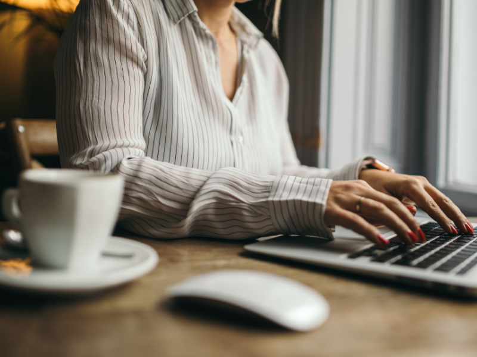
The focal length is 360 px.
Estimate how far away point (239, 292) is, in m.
0.27
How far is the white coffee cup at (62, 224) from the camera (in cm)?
29.6
